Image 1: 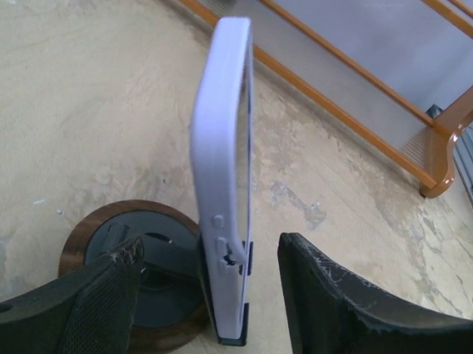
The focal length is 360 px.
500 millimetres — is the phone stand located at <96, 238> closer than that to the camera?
Yes.
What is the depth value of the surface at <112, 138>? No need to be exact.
262 millimetres.
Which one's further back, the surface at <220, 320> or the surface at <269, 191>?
The surface at <269, 191>.
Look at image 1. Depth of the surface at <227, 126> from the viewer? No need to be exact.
92 millimetres.
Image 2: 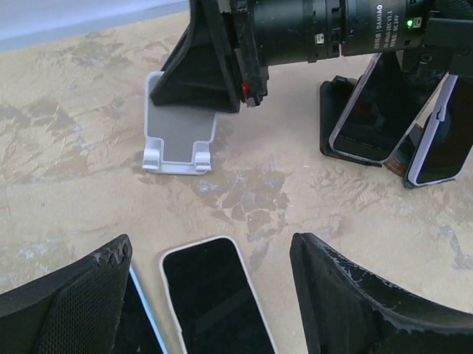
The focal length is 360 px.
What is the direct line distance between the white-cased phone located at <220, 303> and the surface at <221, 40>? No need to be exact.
209 millimetres.
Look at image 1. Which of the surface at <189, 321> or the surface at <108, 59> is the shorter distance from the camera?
The surface at <189, 321>.
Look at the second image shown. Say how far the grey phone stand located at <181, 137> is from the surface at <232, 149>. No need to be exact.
79 millimetres.
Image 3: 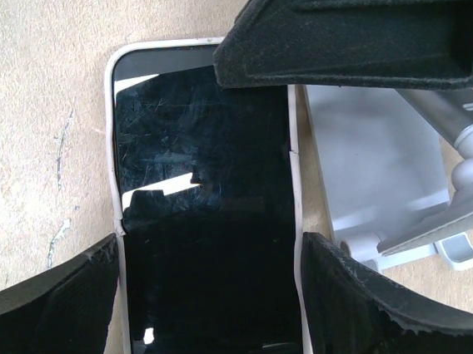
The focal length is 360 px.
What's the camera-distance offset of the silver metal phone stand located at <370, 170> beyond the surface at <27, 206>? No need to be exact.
34 millimetres.
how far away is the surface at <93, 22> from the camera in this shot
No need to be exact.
148 millimetres.
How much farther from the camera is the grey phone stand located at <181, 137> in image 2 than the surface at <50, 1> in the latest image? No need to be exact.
193 millimetres.
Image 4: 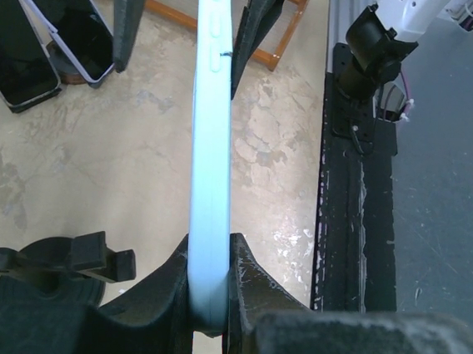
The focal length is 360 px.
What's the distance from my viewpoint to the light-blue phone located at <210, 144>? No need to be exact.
110 millimetres.
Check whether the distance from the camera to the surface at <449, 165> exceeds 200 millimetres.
Yes.
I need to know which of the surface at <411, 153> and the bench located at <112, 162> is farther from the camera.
The surface at <411, 153>.
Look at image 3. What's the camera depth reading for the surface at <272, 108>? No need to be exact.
145 millimetres.
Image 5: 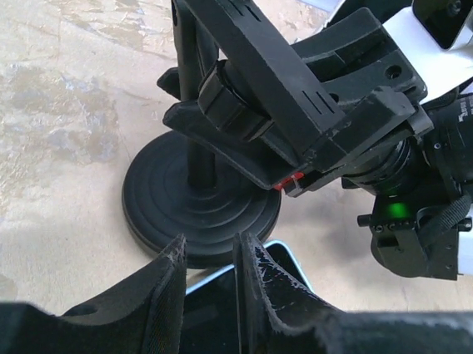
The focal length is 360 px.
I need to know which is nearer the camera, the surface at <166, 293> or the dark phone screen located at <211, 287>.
The surface at <166, 293>.
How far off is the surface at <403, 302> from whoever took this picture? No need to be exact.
383 millimetres.
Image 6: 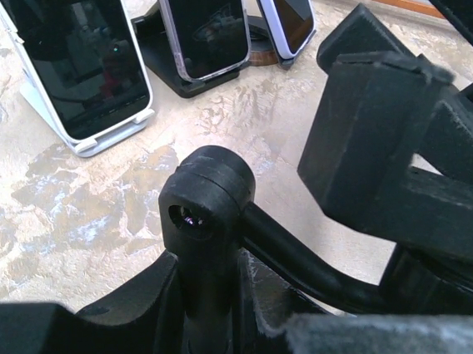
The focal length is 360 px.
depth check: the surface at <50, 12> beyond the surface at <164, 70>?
No.
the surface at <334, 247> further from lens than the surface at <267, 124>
No.
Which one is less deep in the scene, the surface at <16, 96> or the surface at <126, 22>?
The surface at <126, 22>.
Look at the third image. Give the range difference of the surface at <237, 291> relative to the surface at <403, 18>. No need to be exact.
44 millimetres.
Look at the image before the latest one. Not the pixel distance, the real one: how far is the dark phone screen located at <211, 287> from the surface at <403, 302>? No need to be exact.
244 millimetres.
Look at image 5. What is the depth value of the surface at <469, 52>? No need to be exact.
182 millimetres.
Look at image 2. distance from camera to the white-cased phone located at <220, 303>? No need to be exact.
303 millimetres.
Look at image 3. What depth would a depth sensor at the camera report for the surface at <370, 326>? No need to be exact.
80 millimetres.
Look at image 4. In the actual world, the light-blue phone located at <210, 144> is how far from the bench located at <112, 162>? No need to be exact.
406 millimetres.
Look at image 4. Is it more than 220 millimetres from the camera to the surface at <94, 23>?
Yes.
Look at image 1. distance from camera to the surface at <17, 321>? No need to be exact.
61 millimetres.
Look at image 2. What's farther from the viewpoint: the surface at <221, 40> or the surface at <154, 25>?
The surface at <154, 25>.
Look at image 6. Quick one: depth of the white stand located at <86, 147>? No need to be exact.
259 millimetres.
